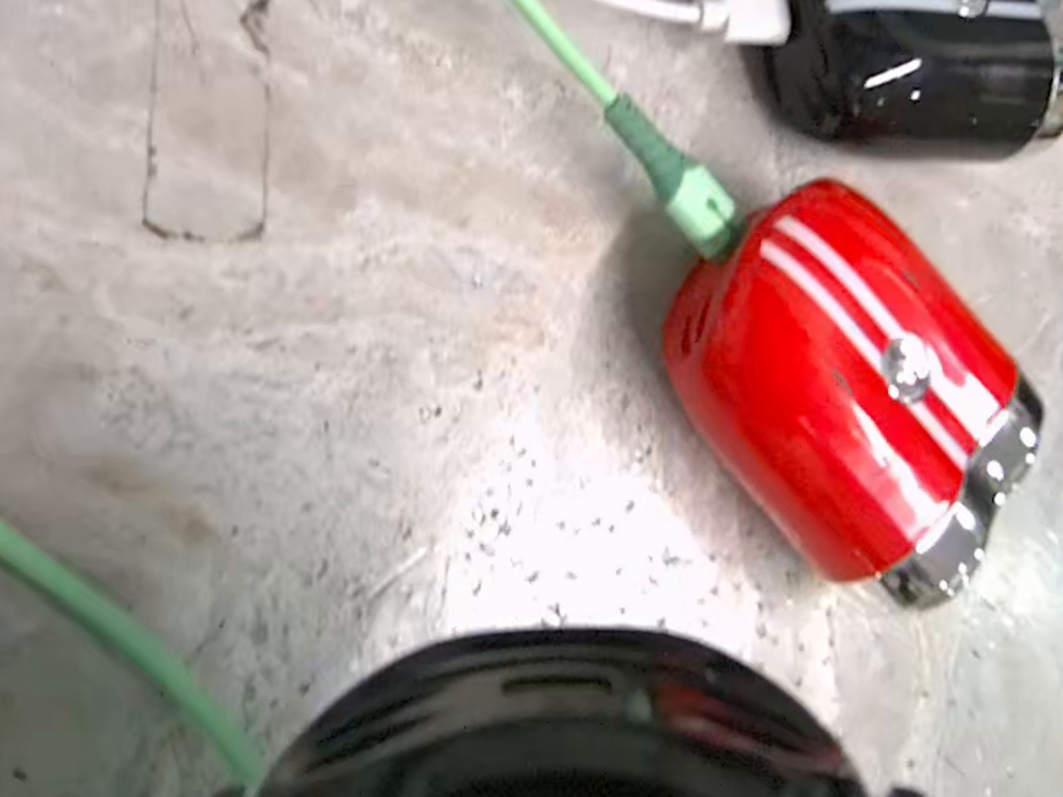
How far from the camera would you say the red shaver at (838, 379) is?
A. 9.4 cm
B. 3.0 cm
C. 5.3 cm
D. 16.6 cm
D

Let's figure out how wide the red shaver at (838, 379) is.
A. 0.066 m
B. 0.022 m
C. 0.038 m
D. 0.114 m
A

